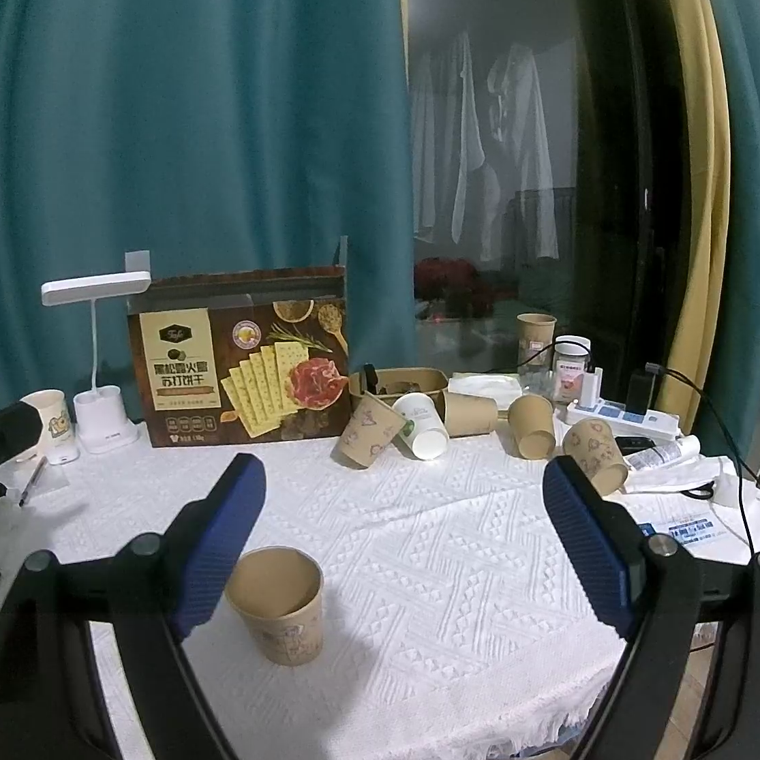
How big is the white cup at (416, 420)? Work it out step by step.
Real size: about 10.3 cm
Endpoints: (404, 394), (435, 457)
Size in the image = sqrt((435 - 404)^2 + (457 - 394)^2) = 70 px
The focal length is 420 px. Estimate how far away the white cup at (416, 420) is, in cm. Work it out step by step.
Depth = focal length * real size / size in the image = 420 * 10.3 / 70 = 61.8 cm
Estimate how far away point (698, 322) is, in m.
0.865
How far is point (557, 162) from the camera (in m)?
1.316
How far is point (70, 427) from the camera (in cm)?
54.0
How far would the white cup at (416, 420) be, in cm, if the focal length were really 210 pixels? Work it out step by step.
Depth = focal length * real size / size in the image = 210 * 10.3 / 70 = 30.9 cm
